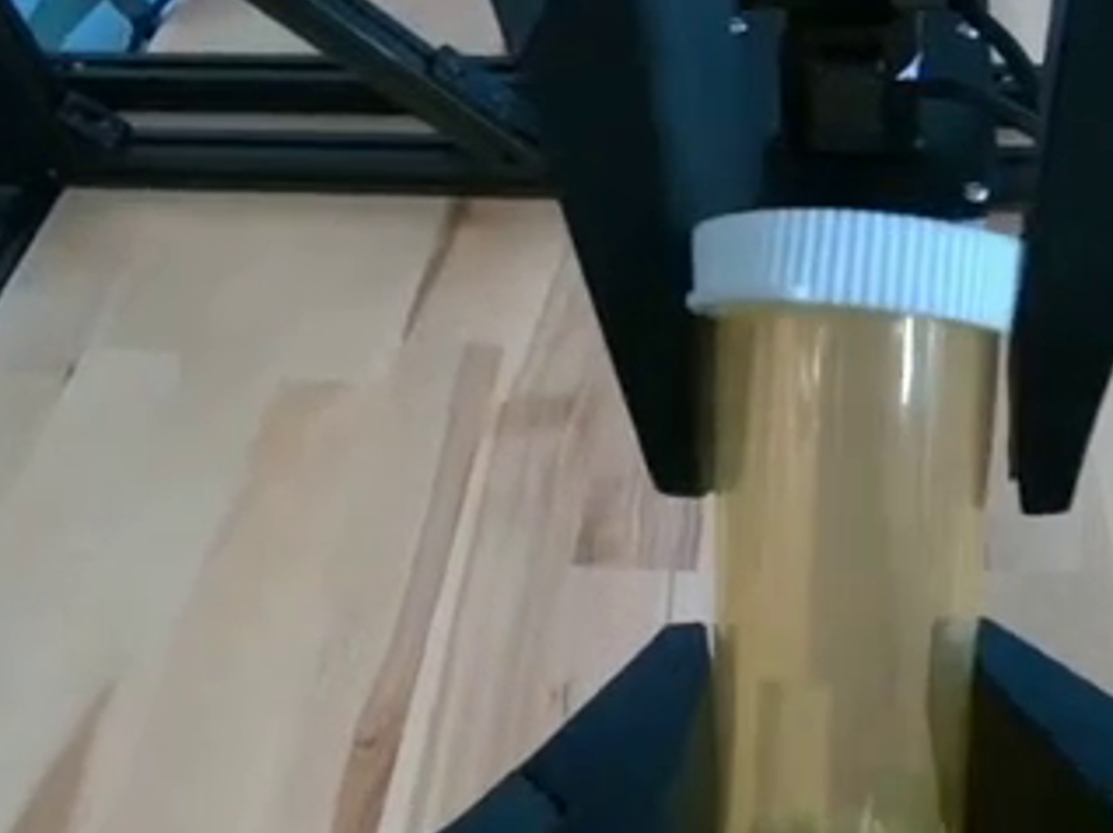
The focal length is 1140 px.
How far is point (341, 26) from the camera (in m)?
0.429
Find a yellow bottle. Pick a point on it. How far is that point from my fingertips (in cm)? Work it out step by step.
Where the fingertips would meet: at (839, 667), depth ≈ 10.9 cm
Yellow bottle: at (838, 684), depth ≈ 9.0 cm
Ahead = object depth - fingertip depth = 9.0 - 10.9 = -1.9 cm
Right of the fingertips ≈ -0.2 cm
Down from the fingertips ≈ -0.2 cm
Total distance = √(ahead² + right² + down²) = √((-1.9)² + (-0.2)² + (-0.2)²) = 1.9 cm
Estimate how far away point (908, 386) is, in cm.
8.7
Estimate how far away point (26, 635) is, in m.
0.386
